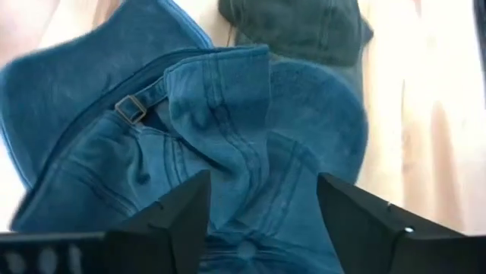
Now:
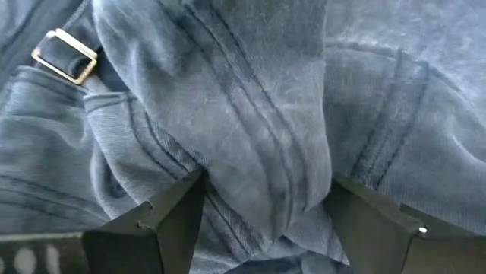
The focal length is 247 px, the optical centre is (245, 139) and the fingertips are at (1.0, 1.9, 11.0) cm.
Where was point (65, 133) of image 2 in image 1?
[118, 150]
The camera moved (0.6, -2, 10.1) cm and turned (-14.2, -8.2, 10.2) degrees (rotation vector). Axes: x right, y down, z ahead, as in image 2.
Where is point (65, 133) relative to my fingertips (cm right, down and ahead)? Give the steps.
Same point in image 1: (118, 150)
Lens distortion: small
With the camera's turn undone = (118, 150) rotated by (14.2, 8.2, -10.2) degrees = (157, 108)
Parallax in x = 157 - 65 = 92 px
Pixels from centre = 157 - 245 = -88 px
Depth = (focal length · move right - pixels from centre · move ahead) / parallax = (247 · 0.6 - (-88) · 10.1) / 92 = (148.2 - (-888.8)) / 92 = 1037 / 92 = 11.3 cm
Right of the camera = (x - centre x) · depth / focal length = (65 - 245) · 11.3 / 247 = -8.2 cm
Down from the camera = (y - centre y) · depth / focal length = (133 - 139) · 11.3 / 247 = -0.3 cm
Offset = (right, down, depth) - fingertips = (-8.2, -0.3, 11.3) - (1.0, 1.9, 11.0) = (-9.2, -2.2, 0.3) cm
Would closing now pinch that exact spot? no
